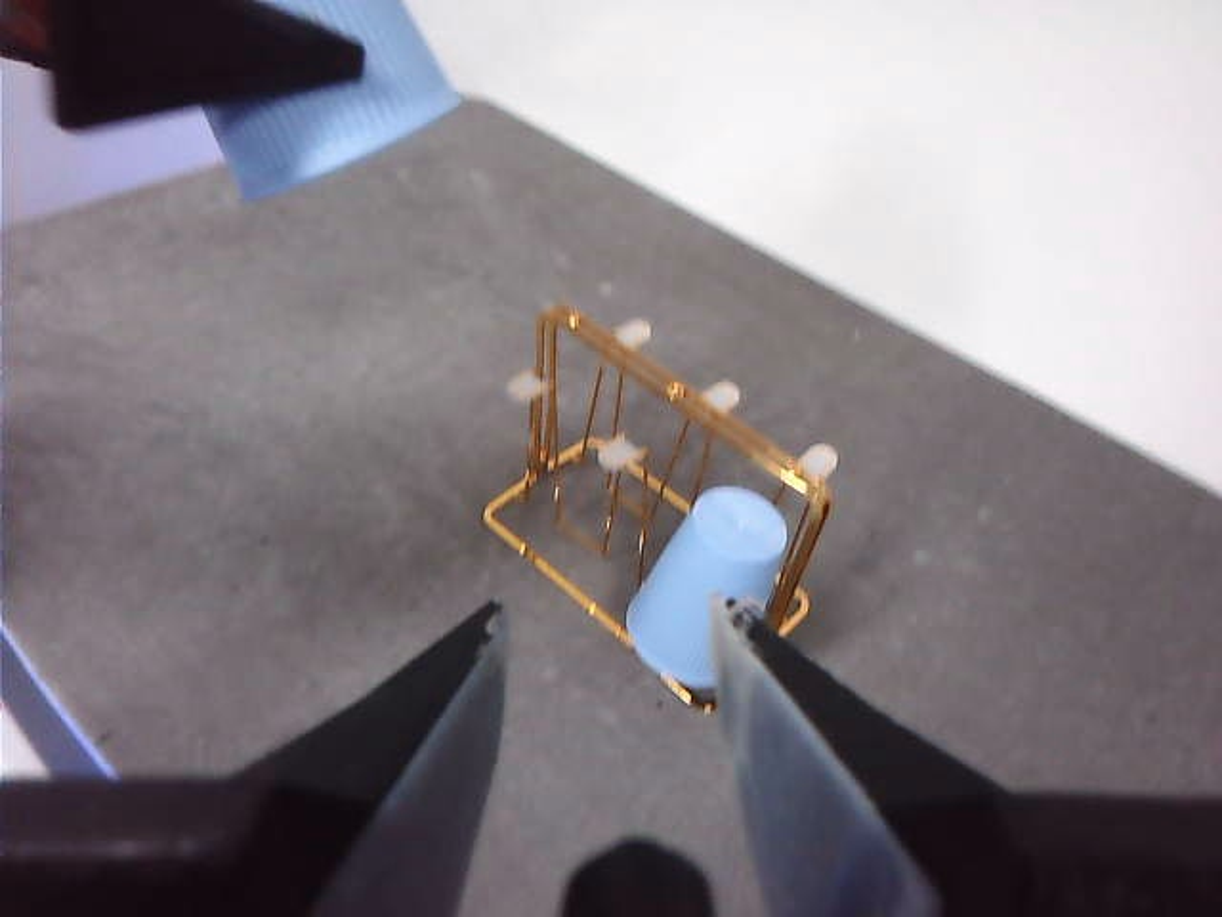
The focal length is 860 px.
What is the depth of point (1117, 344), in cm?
76.8
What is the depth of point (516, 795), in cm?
50.5
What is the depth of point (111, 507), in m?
0.606
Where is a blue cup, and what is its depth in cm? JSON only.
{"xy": [728, 549], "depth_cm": 46.5}
